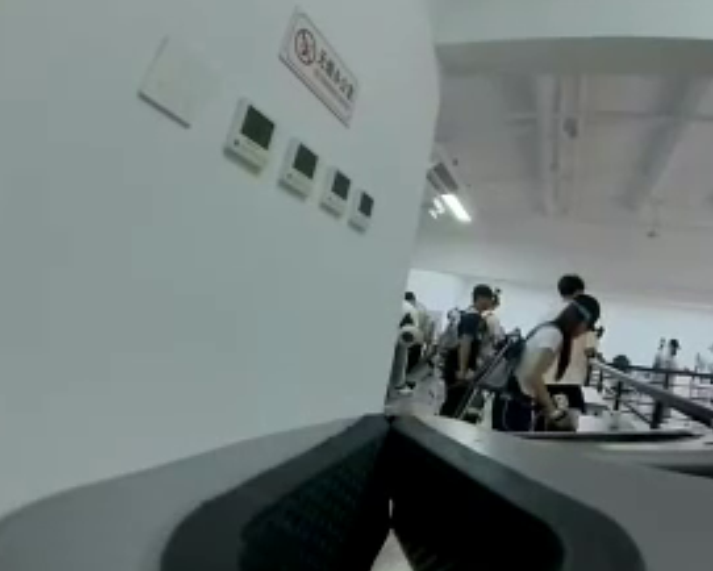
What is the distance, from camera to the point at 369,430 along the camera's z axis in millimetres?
104

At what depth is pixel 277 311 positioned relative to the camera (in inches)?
28.22

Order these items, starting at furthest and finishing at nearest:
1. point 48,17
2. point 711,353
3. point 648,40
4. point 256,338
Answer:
point 711,353, point 648,40, point 256,338, point 48,17

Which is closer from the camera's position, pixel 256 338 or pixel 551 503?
pixel 551 503

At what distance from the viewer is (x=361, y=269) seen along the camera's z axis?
981 millimetres

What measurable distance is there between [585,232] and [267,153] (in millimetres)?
4567

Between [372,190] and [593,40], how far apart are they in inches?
34.64

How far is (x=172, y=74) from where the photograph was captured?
1.422 feet

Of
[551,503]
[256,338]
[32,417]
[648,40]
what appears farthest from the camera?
[648,40]

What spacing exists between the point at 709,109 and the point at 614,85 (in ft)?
2.654

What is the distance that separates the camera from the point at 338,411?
99.4 cm

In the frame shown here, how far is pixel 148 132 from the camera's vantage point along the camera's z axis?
1.410 ft

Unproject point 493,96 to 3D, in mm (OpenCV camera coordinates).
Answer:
(1247, -1710, 3215)

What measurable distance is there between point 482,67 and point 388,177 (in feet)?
2.153

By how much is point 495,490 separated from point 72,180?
46.2cm

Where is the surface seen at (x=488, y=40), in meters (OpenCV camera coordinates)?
(0.436, -0.807, 1.118)

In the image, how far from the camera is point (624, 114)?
279.3 cm

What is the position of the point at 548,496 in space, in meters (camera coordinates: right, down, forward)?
(0.036, 0.042, 0.069)

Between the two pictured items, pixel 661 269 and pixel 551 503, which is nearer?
pixel 551 503

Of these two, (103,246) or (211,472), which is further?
(103,246)

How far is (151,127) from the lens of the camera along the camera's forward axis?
0.431 m

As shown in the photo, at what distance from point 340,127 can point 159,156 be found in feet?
1.426

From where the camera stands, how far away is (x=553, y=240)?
429.4 centimetres
